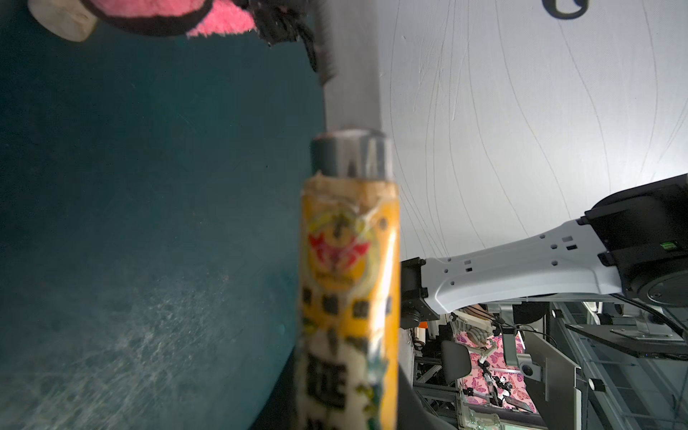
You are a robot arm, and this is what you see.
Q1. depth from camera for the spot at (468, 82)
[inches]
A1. 19.3 in.

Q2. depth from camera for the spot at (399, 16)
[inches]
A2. 18.9 in.

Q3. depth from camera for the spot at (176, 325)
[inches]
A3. 6.7 in.

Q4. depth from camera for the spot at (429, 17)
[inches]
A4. 18.3 in.

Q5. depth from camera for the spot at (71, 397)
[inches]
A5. 4.8 in.

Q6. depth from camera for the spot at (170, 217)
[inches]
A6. 6.9 in.

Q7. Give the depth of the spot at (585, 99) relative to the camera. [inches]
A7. 17.6 in.

